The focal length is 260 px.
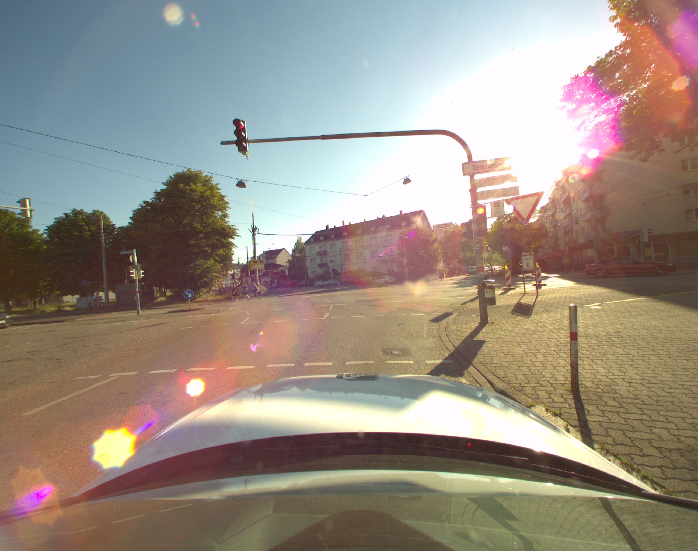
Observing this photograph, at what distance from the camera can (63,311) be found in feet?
93.7

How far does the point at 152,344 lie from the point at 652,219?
46.4 metres

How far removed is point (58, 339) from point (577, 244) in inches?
2200

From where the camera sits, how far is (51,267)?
34.4 m

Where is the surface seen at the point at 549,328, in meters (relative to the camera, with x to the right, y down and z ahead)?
(4.32, 1.18, 5.78)

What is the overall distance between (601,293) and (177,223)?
3509cm

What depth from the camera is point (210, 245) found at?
1243 inches

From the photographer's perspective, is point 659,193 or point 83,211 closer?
point 659,193

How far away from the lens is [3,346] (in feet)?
30.3

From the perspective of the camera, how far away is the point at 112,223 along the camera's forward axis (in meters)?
39.4

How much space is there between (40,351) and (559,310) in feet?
50.6

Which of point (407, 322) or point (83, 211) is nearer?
point (407, 322)

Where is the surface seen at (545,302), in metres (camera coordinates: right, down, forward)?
(6.59, 0.96, 8.96)

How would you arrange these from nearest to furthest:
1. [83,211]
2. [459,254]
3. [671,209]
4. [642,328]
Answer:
1. [642,328]
2. [671,209]
3. [83,211]
4. [459,254]

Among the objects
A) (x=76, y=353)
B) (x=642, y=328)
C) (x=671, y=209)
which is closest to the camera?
(x=642, y=328)

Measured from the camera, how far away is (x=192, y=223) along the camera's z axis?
2893cm

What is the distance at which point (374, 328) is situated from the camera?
7.20 m

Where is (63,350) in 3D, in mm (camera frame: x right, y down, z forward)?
(-8449, 2207, 7606)

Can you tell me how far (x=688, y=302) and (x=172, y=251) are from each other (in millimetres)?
37798

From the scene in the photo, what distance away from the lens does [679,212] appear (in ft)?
94.4

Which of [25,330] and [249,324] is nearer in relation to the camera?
[249,324]

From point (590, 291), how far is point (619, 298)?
254 cm

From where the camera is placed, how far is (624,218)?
31.0m
